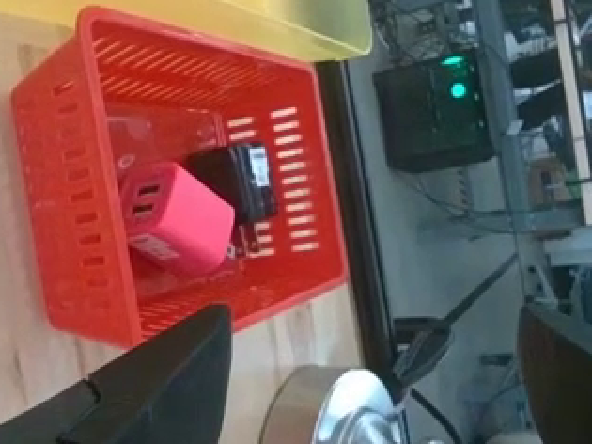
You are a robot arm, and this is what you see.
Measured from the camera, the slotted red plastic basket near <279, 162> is 0.32 m away.
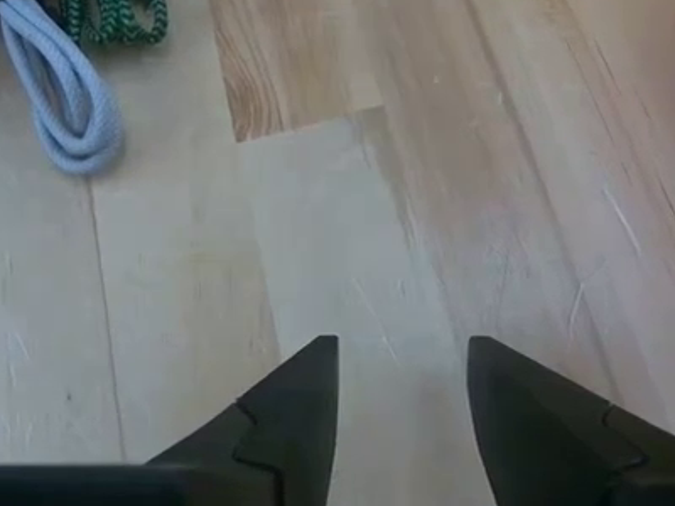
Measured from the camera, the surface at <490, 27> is 0.16 m away.
